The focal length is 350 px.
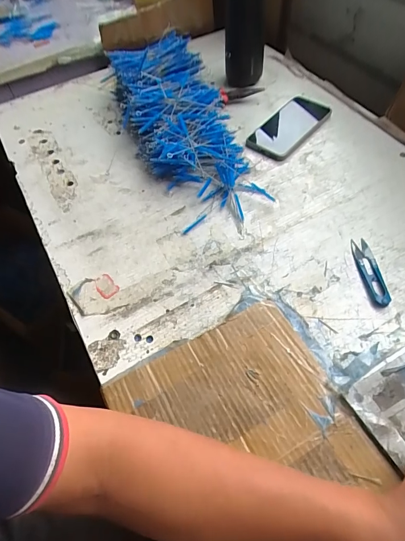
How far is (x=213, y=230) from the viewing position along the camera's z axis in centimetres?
50.8

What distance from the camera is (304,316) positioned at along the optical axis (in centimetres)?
42.6

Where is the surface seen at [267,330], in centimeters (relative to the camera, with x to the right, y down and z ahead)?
(7.5, 6.9, 41.1)

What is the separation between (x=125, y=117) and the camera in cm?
63.9

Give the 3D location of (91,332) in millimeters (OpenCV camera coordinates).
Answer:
(-134, 76, 431)

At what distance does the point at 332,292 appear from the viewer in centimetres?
44.4

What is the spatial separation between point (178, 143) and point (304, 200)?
0.682 ft

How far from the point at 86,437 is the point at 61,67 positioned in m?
0.774

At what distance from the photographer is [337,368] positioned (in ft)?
1.272

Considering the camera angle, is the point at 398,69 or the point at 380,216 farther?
the point at 398,69

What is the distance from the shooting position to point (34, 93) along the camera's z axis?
76.5 cm

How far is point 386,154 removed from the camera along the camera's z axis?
0.584 meters

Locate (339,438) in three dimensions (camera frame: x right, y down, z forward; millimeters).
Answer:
(134, 164, 346)

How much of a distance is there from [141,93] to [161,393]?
470 millimetres

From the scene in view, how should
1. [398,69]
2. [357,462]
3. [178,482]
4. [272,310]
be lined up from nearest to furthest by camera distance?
[178,482], [357,462], [272,310], [398,69]

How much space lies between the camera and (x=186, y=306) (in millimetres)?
442

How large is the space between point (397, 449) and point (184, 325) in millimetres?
247

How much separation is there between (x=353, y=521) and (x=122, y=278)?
349 millimetres

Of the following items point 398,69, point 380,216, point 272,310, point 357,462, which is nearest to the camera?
point 357,462

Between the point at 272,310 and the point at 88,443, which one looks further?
the point at 272,310

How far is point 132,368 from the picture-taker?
1.314 ft

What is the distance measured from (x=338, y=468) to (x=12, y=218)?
127.0cm

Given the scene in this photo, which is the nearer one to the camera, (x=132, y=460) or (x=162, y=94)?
(x=132, y=460)
